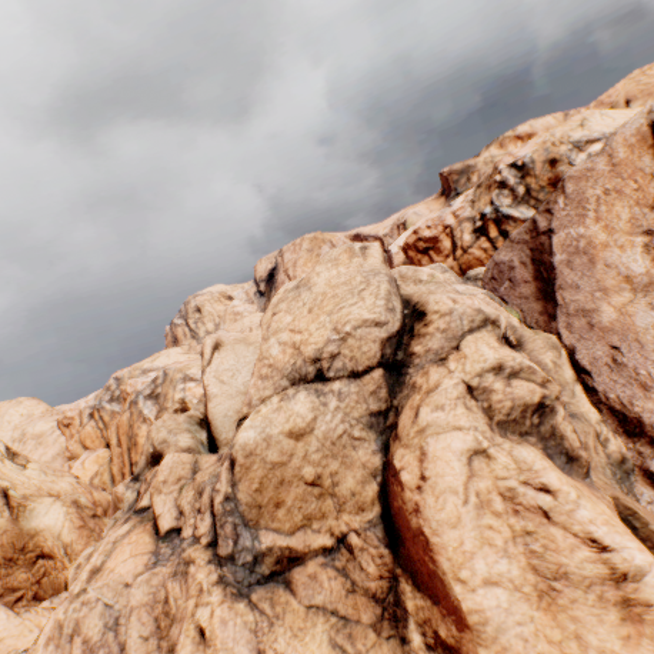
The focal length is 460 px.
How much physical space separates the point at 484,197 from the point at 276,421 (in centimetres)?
6093

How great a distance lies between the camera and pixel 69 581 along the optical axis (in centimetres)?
913

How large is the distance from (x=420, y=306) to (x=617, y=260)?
10.0 ft

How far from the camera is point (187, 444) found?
10.3 meters

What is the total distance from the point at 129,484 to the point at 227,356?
4.31 m

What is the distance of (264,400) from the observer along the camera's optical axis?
21.0 feet

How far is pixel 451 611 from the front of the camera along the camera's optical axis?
14.4 feet

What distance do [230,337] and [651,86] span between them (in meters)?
77.2

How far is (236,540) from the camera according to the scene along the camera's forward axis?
20.3 ft

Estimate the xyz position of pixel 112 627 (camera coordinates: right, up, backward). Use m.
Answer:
(-3.00, -4.19, -6.26)

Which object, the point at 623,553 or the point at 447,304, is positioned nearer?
the point at 623,553

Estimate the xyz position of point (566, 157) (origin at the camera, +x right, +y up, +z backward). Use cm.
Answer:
(2753, 1945, -5356)

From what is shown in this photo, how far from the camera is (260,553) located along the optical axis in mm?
6117

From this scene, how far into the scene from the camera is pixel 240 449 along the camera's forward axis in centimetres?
625

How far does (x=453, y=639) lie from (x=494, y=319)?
11.2 feet

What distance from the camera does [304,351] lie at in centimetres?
629

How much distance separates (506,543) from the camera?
14.0 ft

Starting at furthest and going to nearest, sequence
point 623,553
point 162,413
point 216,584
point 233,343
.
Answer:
point 162,413 > point 233,343 > point 216,584 > point 623,553

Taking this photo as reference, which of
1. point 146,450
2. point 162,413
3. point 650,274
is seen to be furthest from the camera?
point 162,413

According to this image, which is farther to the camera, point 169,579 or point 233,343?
point 233,343

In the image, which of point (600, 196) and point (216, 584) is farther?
point (600, 196)

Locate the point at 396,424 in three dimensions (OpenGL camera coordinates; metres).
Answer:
(0.84, -1.21, -5.63)

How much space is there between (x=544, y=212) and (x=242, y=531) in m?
6.80
